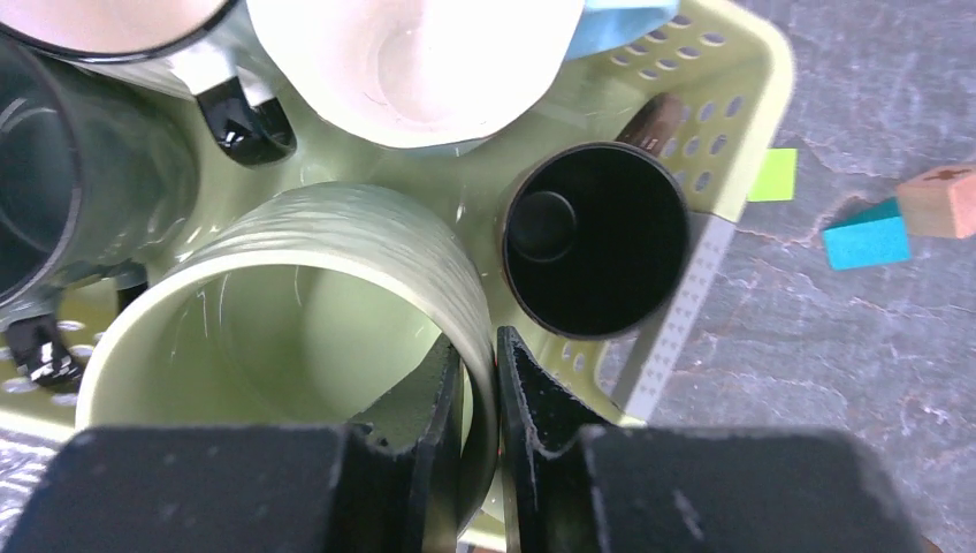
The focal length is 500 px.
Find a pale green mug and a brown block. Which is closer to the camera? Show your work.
Pale green mug: pixel (303, 311), depth ≈ 17.8 cm
Brown block: pixel (937, 196), depth ≈ 25.8 cm
Comparison: 17.8 < 25.8
Closer: pale green mug
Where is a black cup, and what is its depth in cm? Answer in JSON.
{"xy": [594, 233], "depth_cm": 22.8}
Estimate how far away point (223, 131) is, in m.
0.143
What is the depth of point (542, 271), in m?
0.242
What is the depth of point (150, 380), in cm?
12.1
